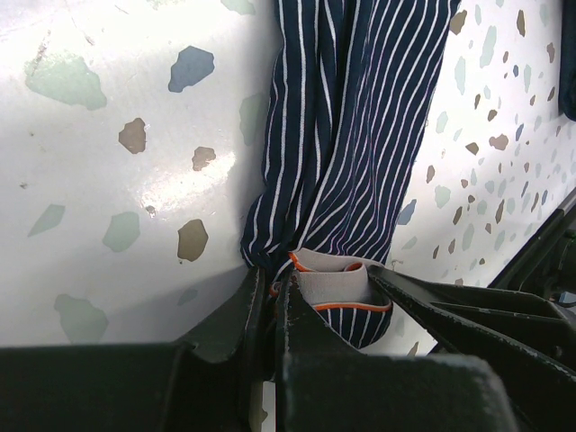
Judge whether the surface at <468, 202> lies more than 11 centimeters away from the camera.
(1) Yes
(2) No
(1)
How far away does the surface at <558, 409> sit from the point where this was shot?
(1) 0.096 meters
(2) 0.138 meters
(1)
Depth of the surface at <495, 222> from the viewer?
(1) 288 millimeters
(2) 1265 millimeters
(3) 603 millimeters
(1)
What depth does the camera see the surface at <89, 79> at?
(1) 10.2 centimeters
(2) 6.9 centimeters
(1)
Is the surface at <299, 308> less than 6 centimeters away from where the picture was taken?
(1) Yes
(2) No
(2)
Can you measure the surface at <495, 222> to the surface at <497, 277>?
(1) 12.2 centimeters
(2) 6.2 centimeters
(2)
